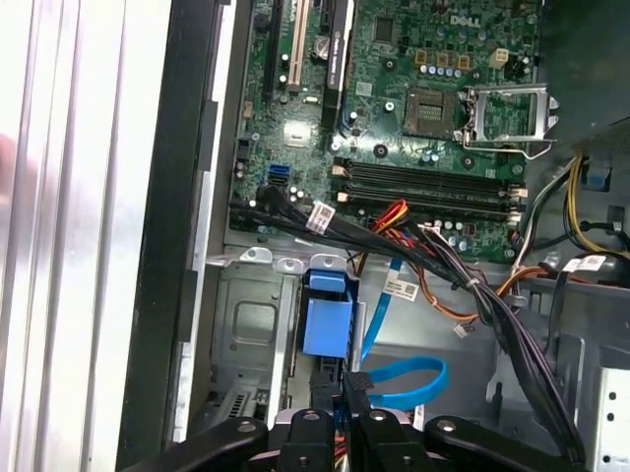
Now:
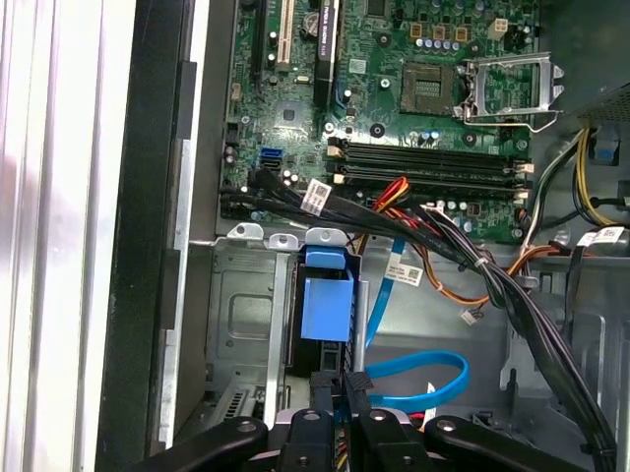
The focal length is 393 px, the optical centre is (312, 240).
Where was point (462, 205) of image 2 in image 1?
[458, 225]
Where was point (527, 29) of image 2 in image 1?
[526, 60]
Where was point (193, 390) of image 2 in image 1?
[200, 392]
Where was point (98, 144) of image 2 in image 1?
[115, 153]
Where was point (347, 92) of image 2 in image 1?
[353, 114]
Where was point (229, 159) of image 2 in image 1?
[240, 174]
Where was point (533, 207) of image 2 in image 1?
[525, 230]
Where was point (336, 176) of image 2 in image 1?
[339, 194]
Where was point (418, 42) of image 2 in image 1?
[423, 68]
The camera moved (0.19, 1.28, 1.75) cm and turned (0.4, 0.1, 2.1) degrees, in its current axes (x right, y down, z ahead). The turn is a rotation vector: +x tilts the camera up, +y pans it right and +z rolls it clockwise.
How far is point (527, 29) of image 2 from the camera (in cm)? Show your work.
Same point in image 1: (526, 60)
Lens distortion: small
Without the rotation = (526, 60) rotated by (-0.4, -0.1, -2.1) degrees = (518, 56)
Parallax in y = 56 - 29 = 27 px
Pixels from centre = 56 - 240 = -184 px
Depth = (focal length * move down - pixels from centre * move ahead) / parallax = (393 * 1.28 - (-184) * 1.75) / 27 = (503.04 - (-322)) / 27 = 825.04 / 27 = 30.6 cm
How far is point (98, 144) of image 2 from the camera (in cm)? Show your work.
Same point in image 1: (115, 153)
Lens distortion: small
Without the rotation = (115, 153) rotated by (-0.4, -0.1, -2.1) degrees = (111, 163)
Parallax in y = 163 - 144 = 19 px
Pixels from centre = 163 - 240 = -77 px
Depth = (focal length * move down - pixels from centre * move ahead) / parallax = (393 * 1.28 - (-77) * 1.75) / 19 = (503.04 - (-134.75)) / 19 = 637.79 / 19 = 33.6 cm
